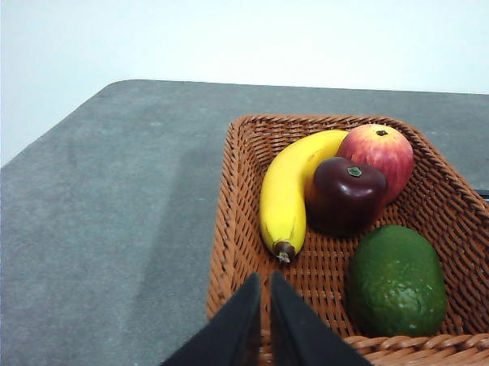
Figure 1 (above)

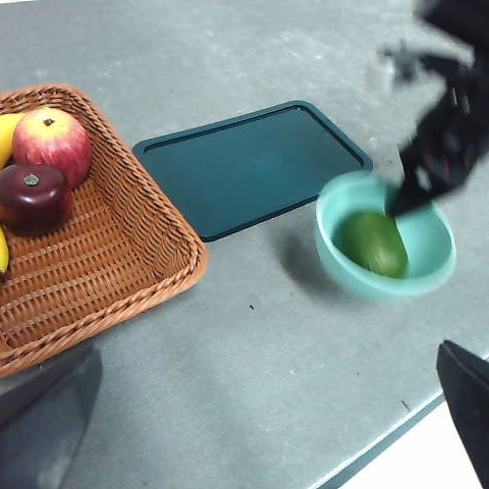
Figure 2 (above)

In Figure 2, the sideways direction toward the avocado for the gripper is right.
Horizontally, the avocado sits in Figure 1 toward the right.
